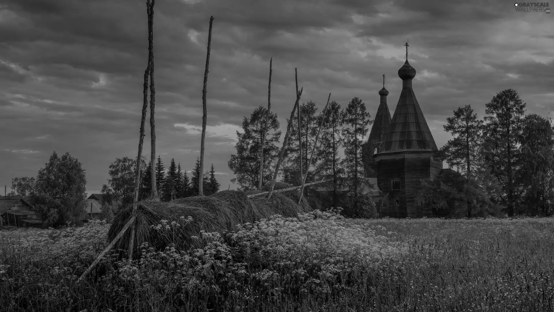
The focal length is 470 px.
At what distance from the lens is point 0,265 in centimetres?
812

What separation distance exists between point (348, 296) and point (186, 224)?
3.65m

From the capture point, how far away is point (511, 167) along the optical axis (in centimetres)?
3797

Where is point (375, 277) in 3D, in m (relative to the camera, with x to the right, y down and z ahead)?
(1.62, 2.00, 7.80)

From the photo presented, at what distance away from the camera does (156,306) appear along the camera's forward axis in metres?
6.56

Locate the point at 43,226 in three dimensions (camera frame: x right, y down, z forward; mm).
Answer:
(-21882, 6601, 44375)

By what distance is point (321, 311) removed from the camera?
6.38 m

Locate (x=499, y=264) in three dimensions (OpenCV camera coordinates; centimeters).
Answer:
(384, 187, 818)

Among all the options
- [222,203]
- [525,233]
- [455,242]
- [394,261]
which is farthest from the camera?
[525,233]

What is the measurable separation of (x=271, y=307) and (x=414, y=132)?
131 feet

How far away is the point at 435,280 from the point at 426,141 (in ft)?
126

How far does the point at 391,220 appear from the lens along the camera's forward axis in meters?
29.7

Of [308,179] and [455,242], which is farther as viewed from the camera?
[308,179]

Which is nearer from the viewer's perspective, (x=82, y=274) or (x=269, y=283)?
(x=269, y=283)

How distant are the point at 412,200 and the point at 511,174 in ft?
30.2

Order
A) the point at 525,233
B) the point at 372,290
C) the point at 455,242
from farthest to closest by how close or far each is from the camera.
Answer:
the point at 525,233, the point at 455,242, the point at 372,290

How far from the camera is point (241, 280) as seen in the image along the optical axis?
25.6ft

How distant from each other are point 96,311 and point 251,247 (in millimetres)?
2851

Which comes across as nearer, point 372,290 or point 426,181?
point 372,290

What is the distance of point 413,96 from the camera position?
46000 millimetres

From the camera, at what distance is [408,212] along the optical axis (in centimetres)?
4381

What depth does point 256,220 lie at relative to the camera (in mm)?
10625

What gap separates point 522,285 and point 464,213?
1355 inches
